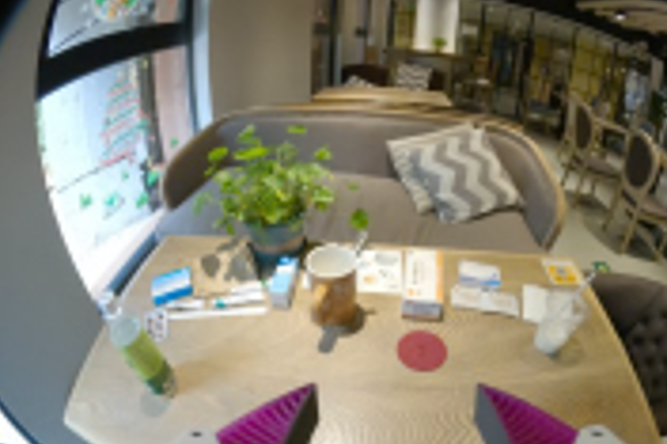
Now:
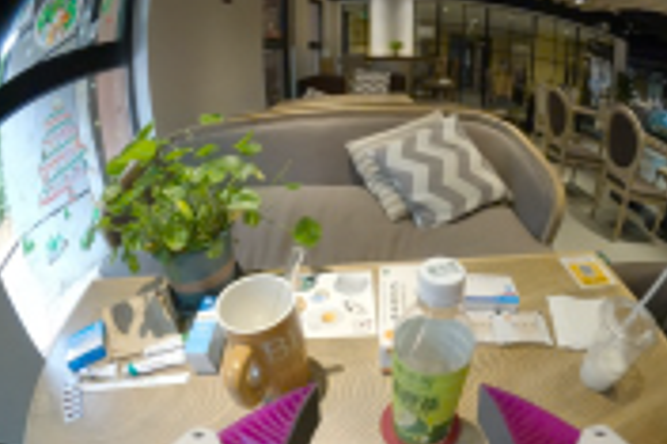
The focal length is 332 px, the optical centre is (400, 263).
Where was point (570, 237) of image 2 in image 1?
[577, 245]
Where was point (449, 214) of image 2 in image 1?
[467, 213]
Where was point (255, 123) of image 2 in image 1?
[308, 114]
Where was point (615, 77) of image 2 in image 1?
[649, 96]
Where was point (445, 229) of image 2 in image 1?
[462, 225]
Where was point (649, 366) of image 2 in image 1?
[592, 346]
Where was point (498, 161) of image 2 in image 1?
[515, 172]
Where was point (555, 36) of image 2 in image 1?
[595, 47]
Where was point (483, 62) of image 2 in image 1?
[523, 63]
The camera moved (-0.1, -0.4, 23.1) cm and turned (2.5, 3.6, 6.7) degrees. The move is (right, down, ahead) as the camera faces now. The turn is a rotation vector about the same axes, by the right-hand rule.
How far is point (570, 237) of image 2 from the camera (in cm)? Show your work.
In image 1: (577, 245)
Lens distortion: too large to triangulate
Estimated depth ≈ 213.3 cm
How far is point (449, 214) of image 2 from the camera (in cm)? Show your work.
In image 1: (467, 213)
Lens distortion: small
Without the rotation = (467, 213) rotated by (-2.5, -3.6, -6.7) degrees = (440, 222)
Disparity in x = 440 − 449 = -9 px, too small to triangulate
Estimated depth ≈ 116.1 cm
